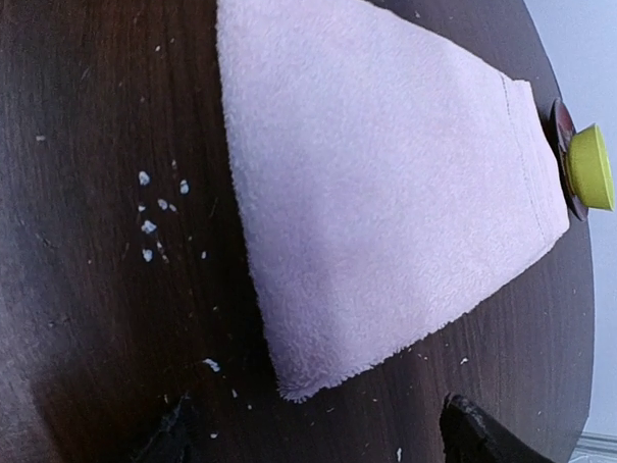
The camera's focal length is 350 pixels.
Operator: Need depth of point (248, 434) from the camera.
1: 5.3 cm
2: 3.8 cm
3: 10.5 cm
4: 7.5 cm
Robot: 3
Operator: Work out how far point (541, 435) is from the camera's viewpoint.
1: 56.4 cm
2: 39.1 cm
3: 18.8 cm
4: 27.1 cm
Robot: 4
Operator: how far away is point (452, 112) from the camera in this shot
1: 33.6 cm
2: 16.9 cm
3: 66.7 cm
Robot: 2
